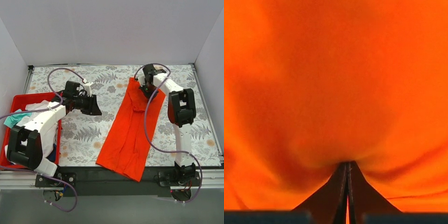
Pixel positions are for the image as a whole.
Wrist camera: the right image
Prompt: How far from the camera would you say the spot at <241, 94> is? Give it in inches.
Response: roughly 5 inches

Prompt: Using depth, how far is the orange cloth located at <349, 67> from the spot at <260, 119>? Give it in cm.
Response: roughly 5 centimeters

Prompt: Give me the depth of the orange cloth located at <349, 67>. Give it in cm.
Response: roughly 12 centimeters

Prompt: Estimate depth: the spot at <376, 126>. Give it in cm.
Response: roughly 13 centimeters

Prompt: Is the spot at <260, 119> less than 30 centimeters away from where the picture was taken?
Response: yep

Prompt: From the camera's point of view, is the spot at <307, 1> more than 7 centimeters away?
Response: yep

